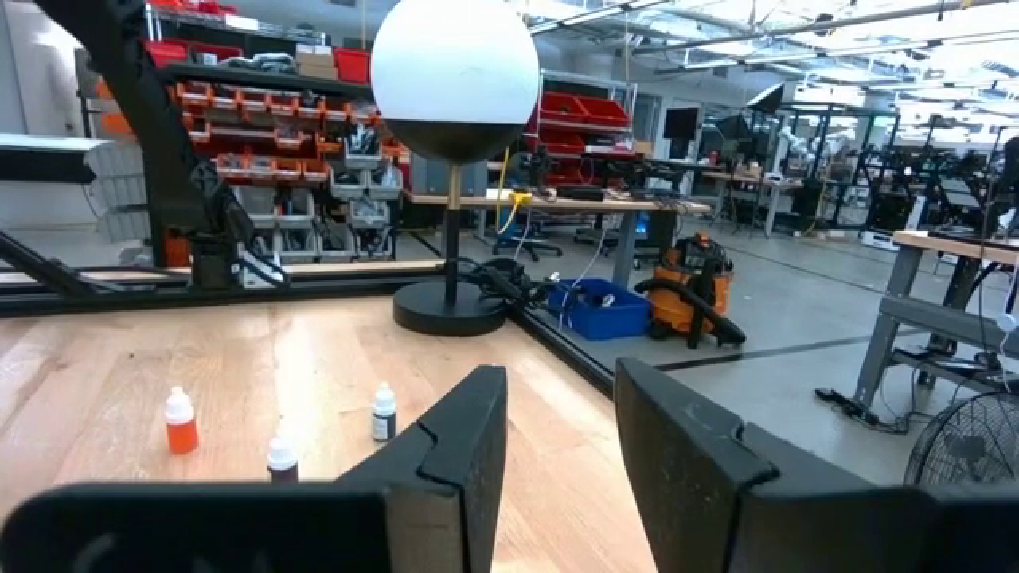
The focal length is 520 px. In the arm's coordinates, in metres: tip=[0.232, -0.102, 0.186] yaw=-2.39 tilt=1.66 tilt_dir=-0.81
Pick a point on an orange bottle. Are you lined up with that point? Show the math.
Orange bottle: pixel (180, 420)
Spot straight below the gripper: below the image
Error right in the image ≈ -0.246 m
Error up in the image ≈ 0.239 m
Image right, in the arm's axes = (cos(yaw), sin(yaw)) = (cos(-2.39), sin(-2.39)) = (-0.731, -0.683)
Image up, in the arm's axes = (-sin(yaw), cos(yaw)) = (0.683, -0.731)
Move = error right × image right + error up × image up = -0.246 × (-0.731, -0.683) + 0.239 × (0.683, -0.731) = (0.343, -0.007) m
Target = tip + move = (0.232, -0.102) + (0.343, -0.007) = (0.575, -0.109) m
Distance to move = √(0.343² + (-0.007)²) = 0.343 m
Lined up (within 0.02 m)? 0.343 ≥ 0.02, so no
